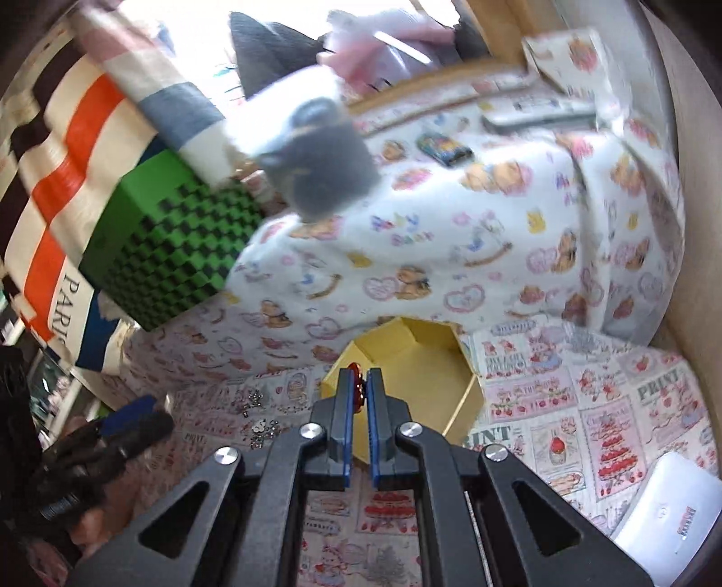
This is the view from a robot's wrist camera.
What is the distance between the spot at pixel (x=581, y=248) and the spot at pixel (x=510, y=257), measured point to point, in centimeters? Format: JSON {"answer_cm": 6.9}
From the camera's point of view, is the spot at pixel (x=588, y=208) or the spot at pixel (x=581, y=248) farther away? Format: JSON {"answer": "spot at pixel (x=581, y=248)"}
Give the 3D distance separating the spot at pixel (x=590, y=315) and the spot at pixel (x=204, y=128). Give it in centimeters. Format: JSON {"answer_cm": 37.7}
What distance separates the spot at pixel (x=557, y=389) from the spot at pixel (x=588, y=208), in centimeters? Format: JSON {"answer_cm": 13.5}
Tell me the distance from the viewpoint to the spot at pixel (x=590, y=315). Give it in centimeters. Format: JSON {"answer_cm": 18.2}
Depth reading at the spot at pixel (x=204, y=128), in centimeters? Format: JSON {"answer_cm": 17.6}
